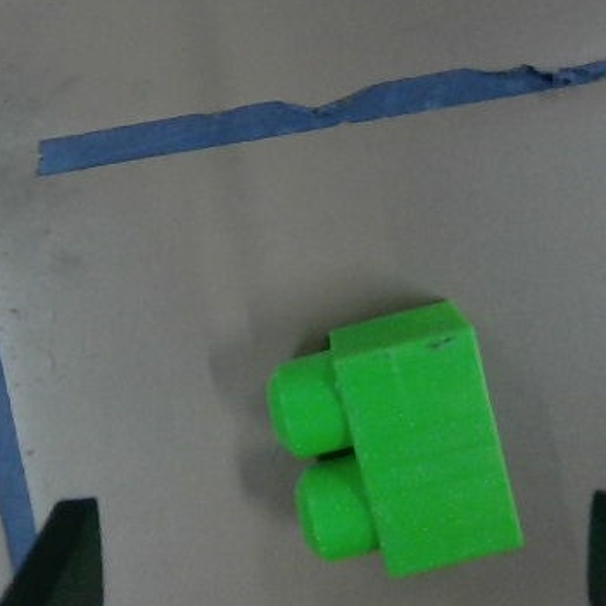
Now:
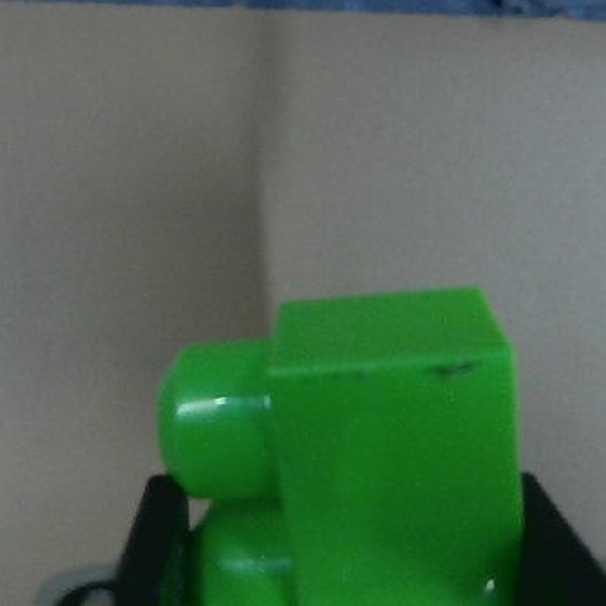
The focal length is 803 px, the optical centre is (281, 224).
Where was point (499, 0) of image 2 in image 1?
[550, 77]
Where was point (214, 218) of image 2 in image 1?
[353, 290]
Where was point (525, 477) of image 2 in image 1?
on the gripper
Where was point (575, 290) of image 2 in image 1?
out of view
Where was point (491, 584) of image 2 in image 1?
moved
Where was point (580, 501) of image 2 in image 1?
out of view
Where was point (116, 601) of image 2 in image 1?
on the gripper
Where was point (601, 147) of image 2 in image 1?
out of view
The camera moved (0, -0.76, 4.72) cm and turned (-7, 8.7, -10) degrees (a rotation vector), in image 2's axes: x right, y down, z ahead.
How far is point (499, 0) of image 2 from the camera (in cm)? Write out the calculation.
Same point in image 1: (550, 77)
Lens distortion: small
With the camera's turn undone = (550, 77) rotated by (7, -8.7, 10) degrees = (455, 20)
Disparity in x = 455 - 499 = -44 px
Pixels from centre = 455 - 281 = 174 px
Depth = (focal length * move right - pixels from centre * move ahead) / disparity = (803 * 0 - 174 * 4.72) / (-44) = (0 - 821.28) / (-44) = -821.28 / (-44) = 18.7 cm
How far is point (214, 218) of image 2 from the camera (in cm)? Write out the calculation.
Same point in image 1: (353, 290)
Lens distortion: small
With the camera's turn undone = (353, 290) rotated by (7, -8.7, 10) degrees = (227, 193)
Disparity in y = 193 - 218 = -25 px
Pixels from centre = 193 - 224 = -31 px
Depth = (focal length * move down - pixels from centre * move ahead) / disparity = (803 * (-0.76) - (-31) * 4.72) / (-25) = (-610.28 - (-146.32)) / (-25) = -463.96 / (-25) = 18.6 cm
